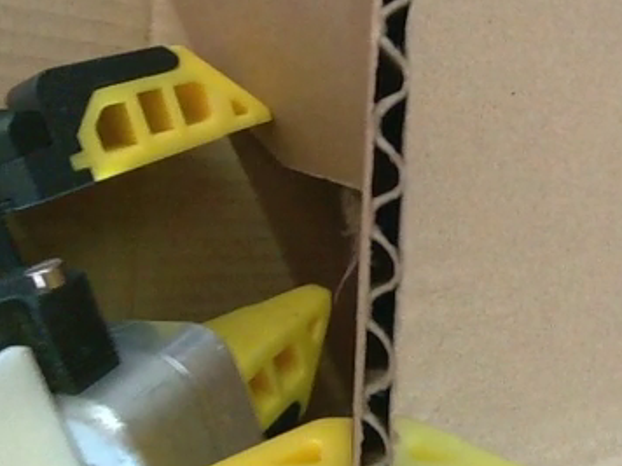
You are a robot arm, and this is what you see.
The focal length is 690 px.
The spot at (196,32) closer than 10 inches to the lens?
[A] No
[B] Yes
[B] Yes
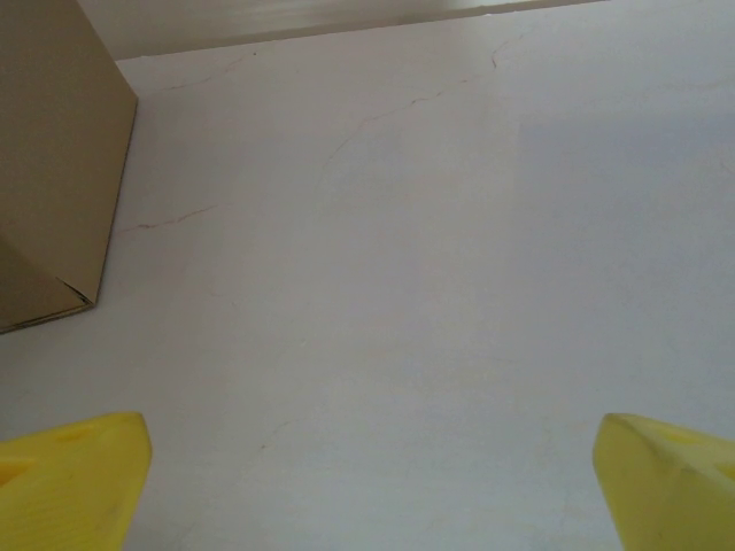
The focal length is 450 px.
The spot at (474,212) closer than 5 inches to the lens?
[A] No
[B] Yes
[A] No
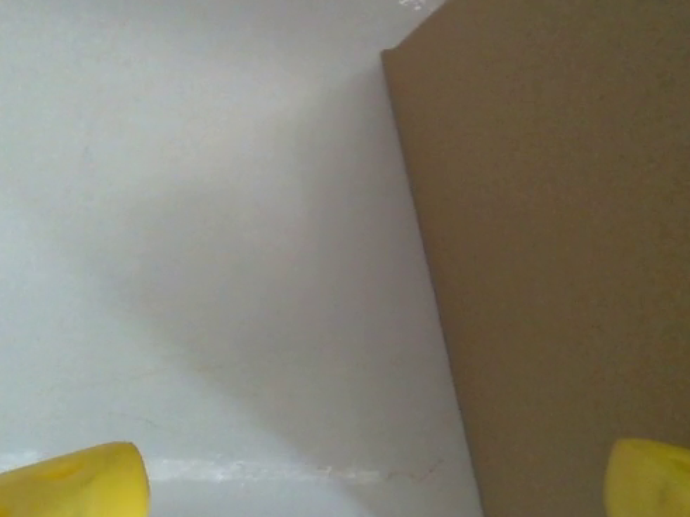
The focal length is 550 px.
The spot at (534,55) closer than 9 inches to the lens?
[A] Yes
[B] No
[A] Yes
